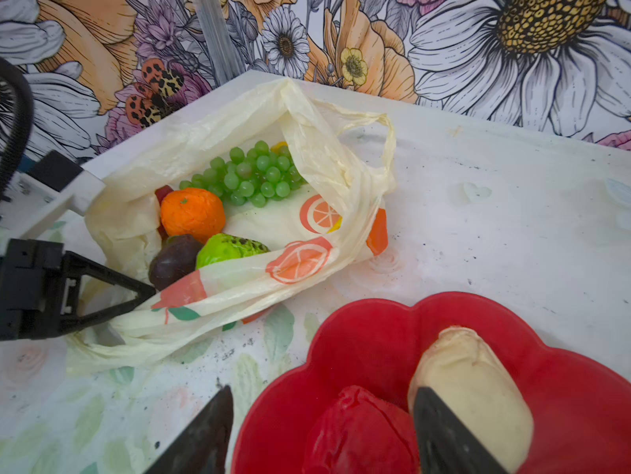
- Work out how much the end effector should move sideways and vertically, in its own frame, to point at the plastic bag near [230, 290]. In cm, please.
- The in-plane displacement from the gripper axis to the plastic bag near [230, 290] amounts to 7.0 cm to the left and 3.0 cm down.
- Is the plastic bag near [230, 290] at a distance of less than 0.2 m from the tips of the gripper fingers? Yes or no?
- yes
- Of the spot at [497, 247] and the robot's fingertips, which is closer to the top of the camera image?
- The spot at [497, 247] is nearer the top of the camera image than the robot's fingertips.
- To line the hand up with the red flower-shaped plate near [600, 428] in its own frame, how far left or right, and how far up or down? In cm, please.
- Aligning the claw with the red flower-shaped plate near [600, 428] in the end effector's frame takes 17.2 cm to the right and 7.6 cm down.
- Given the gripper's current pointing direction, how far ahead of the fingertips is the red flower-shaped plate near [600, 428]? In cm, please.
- Projected onto the approach axis, the distance from the fingertips to the red flower-shaped plate near [600, 428] comes to 3.6 cm.
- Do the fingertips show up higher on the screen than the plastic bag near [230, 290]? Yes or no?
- No.
